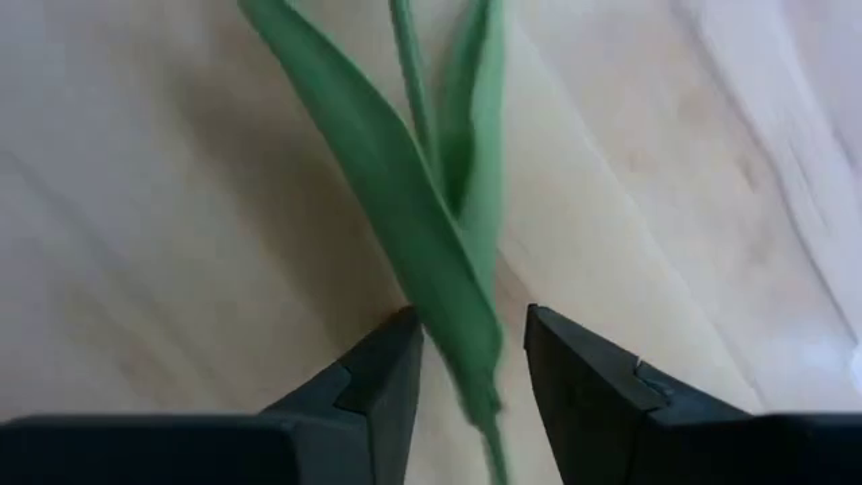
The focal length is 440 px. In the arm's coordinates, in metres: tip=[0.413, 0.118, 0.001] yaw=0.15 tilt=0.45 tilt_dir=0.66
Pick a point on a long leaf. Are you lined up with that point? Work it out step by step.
Long leaf: pixel (458, 303)
Going straight down, the gripper lands at: (464, 316)
Offset right in the picture ≈ -0.002 m
Offset up in the picture ≈ 0.004 m
Picture right, in the arm's axes = (cos(yaw), sin(yaw)) = (cos(0.15), sin(0.15)) = (0.989, 0.149)
Picture up, in the arm's axes = (-sin(yaw), cos(yaw)) = (-0.149, 0.989)
Move = offset right × picture right + offset up × picture up = -0.002 × (0.989, 0.149) + 0.004 × (-0.149, 0.989) = (-0.003, 0.004) m
Target = tip + move = (0.413, 0.118) + (-0.003, 0.004) = (0.410, 0.122) m
Length of the move = √((-0.003)² + 0.004²) = 0.005 m
Lined up (within 0.02 m)? 0.005 < 0.02, so yes
